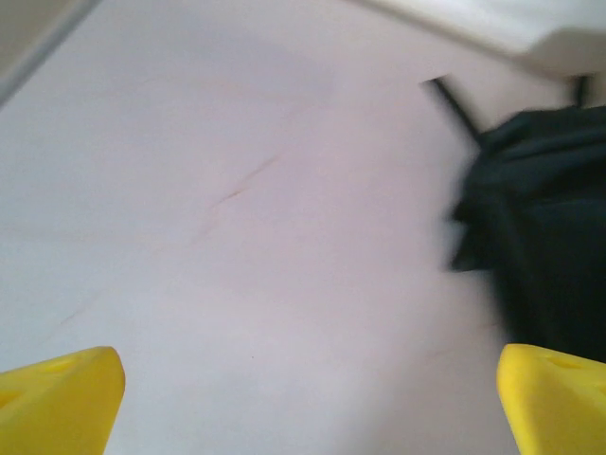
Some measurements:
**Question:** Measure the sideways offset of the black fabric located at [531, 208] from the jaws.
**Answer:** right 162 mm

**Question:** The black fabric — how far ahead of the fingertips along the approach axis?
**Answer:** about 180 mm

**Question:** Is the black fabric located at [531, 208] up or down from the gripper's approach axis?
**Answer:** down

